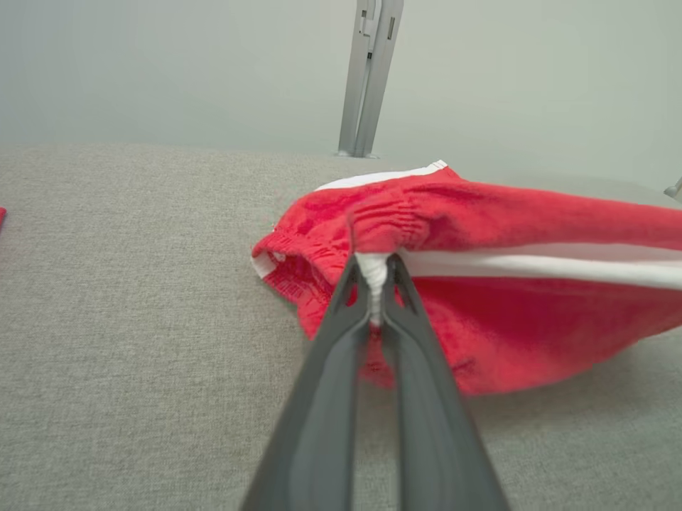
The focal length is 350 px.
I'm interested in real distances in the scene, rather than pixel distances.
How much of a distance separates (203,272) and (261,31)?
51.0 cm

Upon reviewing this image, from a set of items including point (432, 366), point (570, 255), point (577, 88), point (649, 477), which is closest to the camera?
point (432, 366)

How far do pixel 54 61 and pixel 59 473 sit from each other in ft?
2.226

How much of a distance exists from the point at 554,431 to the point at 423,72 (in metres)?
0.649

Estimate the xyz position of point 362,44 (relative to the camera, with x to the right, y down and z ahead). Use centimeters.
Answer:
(4.0, -38.2, 60.9)

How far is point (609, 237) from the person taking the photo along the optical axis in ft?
0.334

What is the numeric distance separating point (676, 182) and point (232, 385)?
1.319 metres

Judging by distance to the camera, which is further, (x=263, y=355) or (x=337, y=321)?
(x=263, y=355)

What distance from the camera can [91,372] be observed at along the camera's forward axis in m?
0.194

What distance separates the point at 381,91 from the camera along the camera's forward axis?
0.669 m

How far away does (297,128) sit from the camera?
0.698m

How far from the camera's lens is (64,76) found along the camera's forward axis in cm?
58.7

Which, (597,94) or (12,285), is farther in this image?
(597,94)

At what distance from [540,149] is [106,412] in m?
0.931

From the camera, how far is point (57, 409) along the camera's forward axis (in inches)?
7.04

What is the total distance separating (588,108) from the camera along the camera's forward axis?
0.742 m

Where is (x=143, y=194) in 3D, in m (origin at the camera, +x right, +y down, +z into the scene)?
(-0.175, -0.055, 0.316)

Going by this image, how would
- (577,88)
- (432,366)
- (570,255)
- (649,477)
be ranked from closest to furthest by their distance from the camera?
(432,366)
(570,255)
(649,477)
(577,88)

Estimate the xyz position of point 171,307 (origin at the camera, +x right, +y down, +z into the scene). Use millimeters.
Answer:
(-107, 33, 229)

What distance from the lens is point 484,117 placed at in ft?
2.392

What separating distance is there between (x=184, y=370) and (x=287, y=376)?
0.057 metres

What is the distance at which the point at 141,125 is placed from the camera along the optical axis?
2.160ft

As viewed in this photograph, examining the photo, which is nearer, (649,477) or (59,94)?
(649,477)
